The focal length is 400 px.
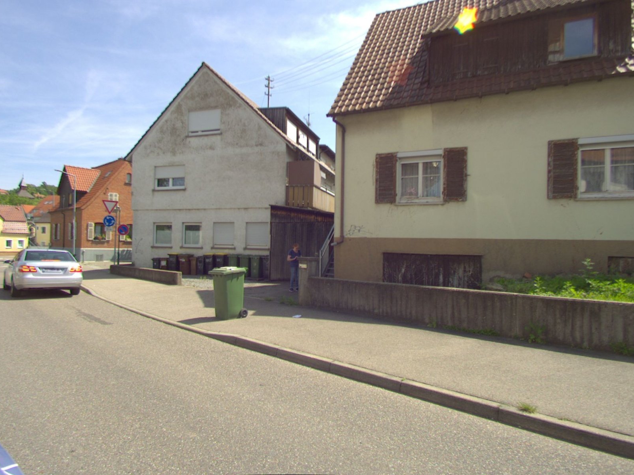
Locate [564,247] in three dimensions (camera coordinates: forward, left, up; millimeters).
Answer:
(9316, -5558, -226)

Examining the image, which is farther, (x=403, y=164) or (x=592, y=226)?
(x=403, y=164)

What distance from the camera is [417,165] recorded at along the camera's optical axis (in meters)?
10.7

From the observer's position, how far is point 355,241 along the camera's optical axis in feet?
36.8

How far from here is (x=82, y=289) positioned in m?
11.3

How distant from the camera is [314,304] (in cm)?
949

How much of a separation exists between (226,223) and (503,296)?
15.3m

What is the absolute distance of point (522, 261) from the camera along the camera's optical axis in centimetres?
962

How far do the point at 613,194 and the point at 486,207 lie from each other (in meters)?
2.50

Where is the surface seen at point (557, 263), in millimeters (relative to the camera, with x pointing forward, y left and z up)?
(9365, -5436, -561)

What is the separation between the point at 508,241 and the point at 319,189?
36.7ft

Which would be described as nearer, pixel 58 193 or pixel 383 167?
pixel 383 167

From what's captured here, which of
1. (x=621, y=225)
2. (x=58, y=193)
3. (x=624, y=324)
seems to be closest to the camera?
(x=624, y=324)

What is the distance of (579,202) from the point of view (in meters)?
9.20

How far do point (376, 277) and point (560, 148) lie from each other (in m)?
5.19

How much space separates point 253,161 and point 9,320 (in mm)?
12932

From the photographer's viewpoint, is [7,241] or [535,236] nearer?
[535,236]

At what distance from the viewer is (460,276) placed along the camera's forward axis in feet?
33.1

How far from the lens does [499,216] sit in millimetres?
9838

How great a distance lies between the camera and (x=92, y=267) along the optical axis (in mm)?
33808

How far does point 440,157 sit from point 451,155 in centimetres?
26

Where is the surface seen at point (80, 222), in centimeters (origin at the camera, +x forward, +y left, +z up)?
(3343, 2077, 130)

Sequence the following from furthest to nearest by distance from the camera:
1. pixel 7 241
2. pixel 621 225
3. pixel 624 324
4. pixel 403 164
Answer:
pixel 7 241 > pixel 403 164 > pixel 621 225 > pixel 624 324
